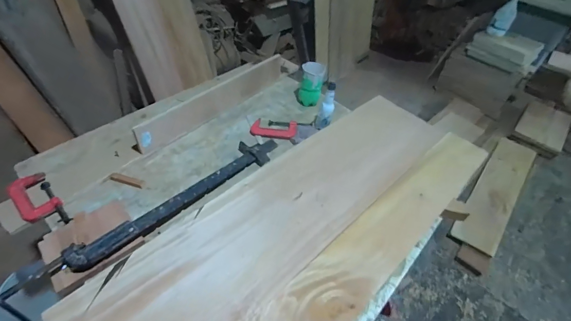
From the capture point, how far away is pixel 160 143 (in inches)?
40.39

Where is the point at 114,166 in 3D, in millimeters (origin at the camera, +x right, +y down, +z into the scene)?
(-550, 19, 970)

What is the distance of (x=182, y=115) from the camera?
105.9 centimetres

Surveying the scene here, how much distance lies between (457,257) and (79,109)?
2269 mm

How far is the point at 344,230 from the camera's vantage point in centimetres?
80.1

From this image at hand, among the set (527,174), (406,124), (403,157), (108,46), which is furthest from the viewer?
(527,174)

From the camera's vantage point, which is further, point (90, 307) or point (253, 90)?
point (253, 90)

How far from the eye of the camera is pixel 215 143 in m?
1.073

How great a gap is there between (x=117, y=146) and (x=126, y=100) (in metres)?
1.095

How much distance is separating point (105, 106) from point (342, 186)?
64.35 inches

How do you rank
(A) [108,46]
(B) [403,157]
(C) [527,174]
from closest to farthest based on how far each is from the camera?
(B) [403,157], (A) [108,46], (C) [527,174]

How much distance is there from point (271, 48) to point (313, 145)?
5.740 feet

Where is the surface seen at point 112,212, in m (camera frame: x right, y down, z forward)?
(-0.507, 0.152, 0.887)

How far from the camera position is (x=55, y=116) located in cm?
162.0

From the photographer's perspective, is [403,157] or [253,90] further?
[253,90]

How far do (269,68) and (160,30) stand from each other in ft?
3.153

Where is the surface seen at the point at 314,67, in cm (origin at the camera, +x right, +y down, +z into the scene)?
(11.2, -36.6, 118.2)

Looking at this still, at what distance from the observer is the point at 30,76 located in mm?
1470

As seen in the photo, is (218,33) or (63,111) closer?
(63,111)

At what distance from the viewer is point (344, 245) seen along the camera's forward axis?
2.523 ft

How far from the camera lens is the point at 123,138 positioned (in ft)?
3.361

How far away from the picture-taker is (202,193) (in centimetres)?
91.8

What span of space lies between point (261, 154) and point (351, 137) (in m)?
0.310
